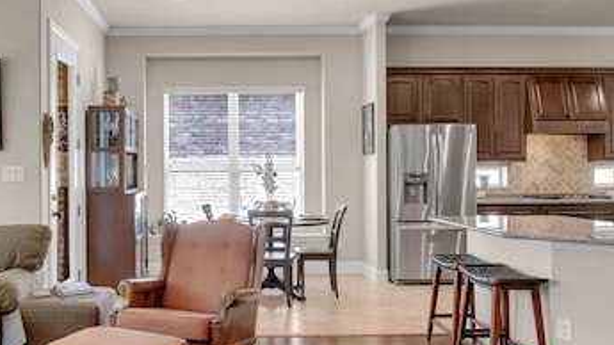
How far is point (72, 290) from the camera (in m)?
3.968
